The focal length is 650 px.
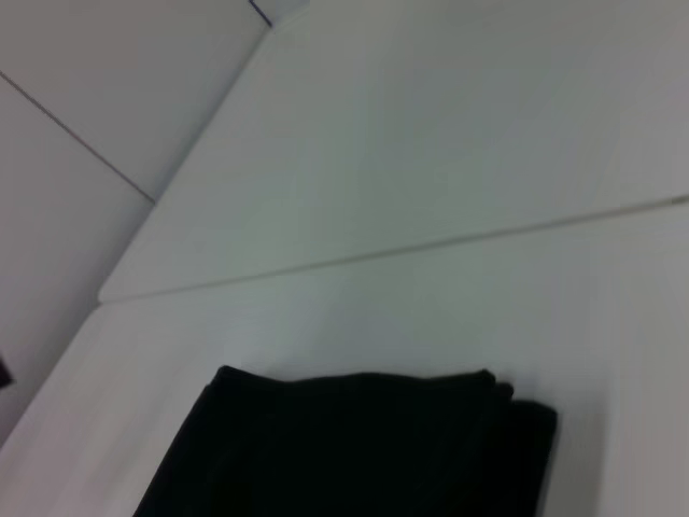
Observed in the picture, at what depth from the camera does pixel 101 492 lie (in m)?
0.527

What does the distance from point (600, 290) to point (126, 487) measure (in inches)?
15.02

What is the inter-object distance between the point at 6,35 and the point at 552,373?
0.775m

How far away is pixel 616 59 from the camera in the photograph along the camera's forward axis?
46.5 cm

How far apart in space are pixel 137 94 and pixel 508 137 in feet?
2.026

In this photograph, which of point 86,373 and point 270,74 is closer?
point 86,373

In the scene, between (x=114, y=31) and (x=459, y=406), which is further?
(x=114, y=31)

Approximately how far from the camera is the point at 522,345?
35.3 centimetres

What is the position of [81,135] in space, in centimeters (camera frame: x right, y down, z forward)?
(-35.3, -16.4, 86.2)

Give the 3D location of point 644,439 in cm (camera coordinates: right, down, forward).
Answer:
(12.5, 7.7, 28.1)

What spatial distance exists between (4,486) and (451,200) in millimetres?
526

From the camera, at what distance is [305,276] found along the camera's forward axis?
54.1 centimetres

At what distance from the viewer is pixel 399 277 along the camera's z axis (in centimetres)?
46.0

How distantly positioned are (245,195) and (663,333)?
0.511 m

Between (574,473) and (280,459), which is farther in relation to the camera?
(280,459)

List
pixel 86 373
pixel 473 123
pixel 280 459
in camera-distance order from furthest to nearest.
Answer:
pixel 86 373 > pixel 473 123 > pixel 280 459

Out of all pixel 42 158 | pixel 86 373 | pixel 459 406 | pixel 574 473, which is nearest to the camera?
pixel 574 473

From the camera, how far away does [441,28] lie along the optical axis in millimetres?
686

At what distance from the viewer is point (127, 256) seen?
846 millimetres

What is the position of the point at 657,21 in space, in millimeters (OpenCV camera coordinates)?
(216, -169, 464)

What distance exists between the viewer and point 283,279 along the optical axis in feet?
1.839

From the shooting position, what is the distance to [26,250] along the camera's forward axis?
0.814m

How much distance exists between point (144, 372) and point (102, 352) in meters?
0.116
